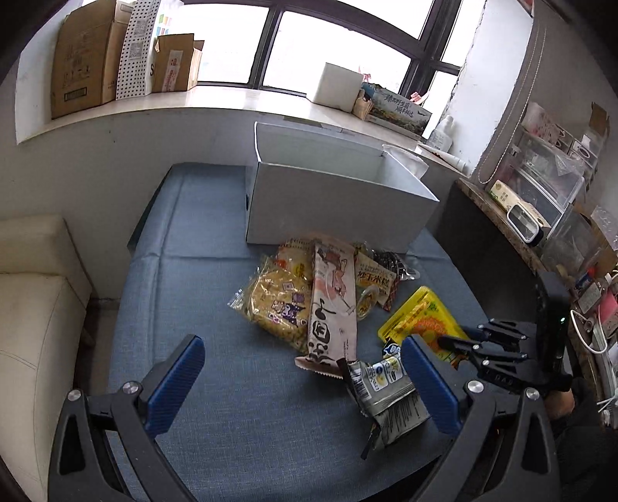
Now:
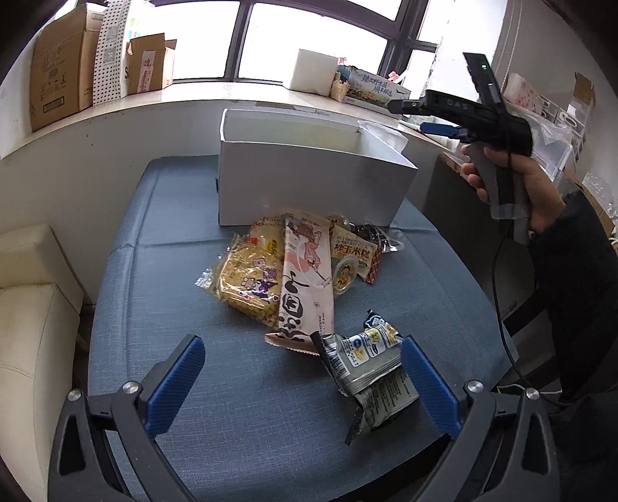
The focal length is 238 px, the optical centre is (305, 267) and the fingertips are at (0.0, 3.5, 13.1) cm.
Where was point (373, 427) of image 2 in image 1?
[386, 444]
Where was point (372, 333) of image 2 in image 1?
[391, 362]
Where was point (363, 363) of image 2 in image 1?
[383, 388]
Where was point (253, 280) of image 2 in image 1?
[282, 303]
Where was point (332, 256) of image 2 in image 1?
[356, 283]
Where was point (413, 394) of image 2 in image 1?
[422, 415]
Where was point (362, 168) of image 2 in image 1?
[385, 198]
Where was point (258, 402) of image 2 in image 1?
[284, 418]
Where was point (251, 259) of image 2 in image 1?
[280, 282]
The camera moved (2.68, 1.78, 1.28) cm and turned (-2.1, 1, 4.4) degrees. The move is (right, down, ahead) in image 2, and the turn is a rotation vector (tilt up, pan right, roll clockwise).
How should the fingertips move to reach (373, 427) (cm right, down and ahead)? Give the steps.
Same point in image 1: (386, 444)
Lens distortion: too large to triangulate
Estimated depth ≈ 15.2 cm
Right of the camera ≈ 5.4 cm
Down from the camera ≈ 12.7 cm
Offset = (right, down, depth) − fingertips = (5.4, 12.7, 15.2) − (0.0, 3.5, 13.1) = (5.4, 9.2, 2.1) cm
Between the fingers? no
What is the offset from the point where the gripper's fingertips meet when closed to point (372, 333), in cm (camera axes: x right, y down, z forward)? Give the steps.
Same point in image 1: (391, 362)
Lens distortion: too large to triangulate
Estimated depth ≈ 18.5 cm
Right of the camera ≈ 5.5 cm
Down from the camera ≈ 5.4 cm
Offset = (right, down, depth) − fingertips = (5.5, 5.4, 18.5) − (0.0, 3.5, 13.1) = (5.5, 1.9, 5.4) cm
Between the fingers? no
